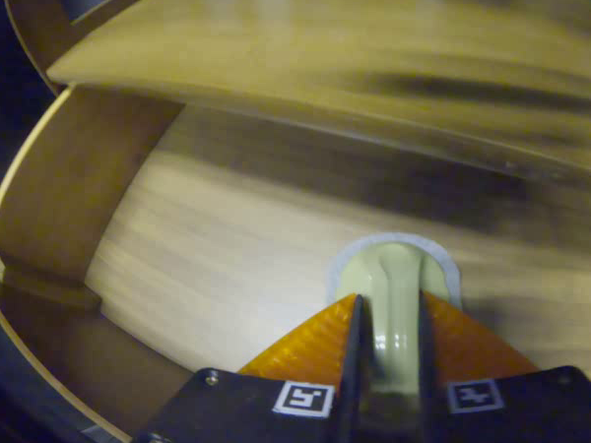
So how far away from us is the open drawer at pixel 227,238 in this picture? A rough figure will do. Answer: 0.20 m
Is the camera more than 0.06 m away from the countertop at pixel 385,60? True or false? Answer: True
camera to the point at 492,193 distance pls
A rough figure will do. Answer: 0.17 m
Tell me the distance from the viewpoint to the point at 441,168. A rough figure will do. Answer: 0.19 m
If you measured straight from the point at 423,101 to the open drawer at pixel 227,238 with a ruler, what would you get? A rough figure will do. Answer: 0.15 m
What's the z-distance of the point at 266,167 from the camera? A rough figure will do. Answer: 0.22 m
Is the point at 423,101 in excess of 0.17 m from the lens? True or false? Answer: False
